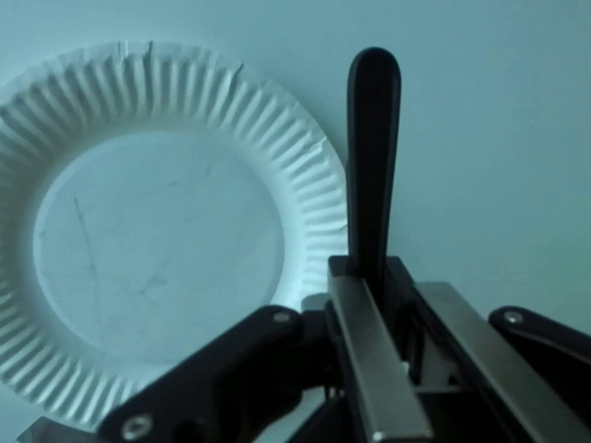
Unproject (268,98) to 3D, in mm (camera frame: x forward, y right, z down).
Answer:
(243, -15, -66)

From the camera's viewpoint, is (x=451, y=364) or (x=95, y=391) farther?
(x=95, y=391)

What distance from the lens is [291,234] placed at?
274mm

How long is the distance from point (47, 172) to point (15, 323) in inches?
3.33

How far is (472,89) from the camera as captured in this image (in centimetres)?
28.4

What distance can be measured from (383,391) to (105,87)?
0.666 ft

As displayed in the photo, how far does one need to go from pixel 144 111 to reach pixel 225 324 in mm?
134

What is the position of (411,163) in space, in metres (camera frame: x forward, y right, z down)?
(0.286, 0.073, -0.036)

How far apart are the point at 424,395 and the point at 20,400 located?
24.4cm

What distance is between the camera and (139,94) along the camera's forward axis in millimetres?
230

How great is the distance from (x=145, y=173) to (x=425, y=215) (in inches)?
6.92

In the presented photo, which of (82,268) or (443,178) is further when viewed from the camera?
(443,178)

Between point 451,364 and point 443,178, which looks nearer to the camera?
point 451,364

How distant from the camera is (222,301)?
0.899 ft

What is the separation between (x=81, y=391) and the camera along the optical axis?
0.844 ft

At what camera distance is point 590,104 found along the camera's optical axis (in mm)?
305

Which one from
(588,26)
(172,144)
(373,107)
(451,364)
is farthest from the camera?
(588,26)

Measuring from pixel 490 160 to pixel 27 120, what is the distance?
0.270 m

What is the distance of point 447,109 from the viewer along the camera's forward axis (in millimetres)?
283

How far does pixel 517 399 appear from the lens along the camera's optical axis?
0.275 ft

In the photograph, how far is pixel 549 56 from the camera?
29.1 cm

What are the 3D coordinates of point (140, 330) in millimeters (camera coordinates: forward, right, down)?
(265, -92, 65)

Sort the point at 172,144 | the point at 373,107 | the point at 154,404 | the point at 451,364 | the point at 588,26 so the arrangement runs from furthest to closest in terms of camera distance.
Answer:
the point at 588,26 → the point at 172,144 → the point at 373,107 → the point at 451,364 → the point at 154,404
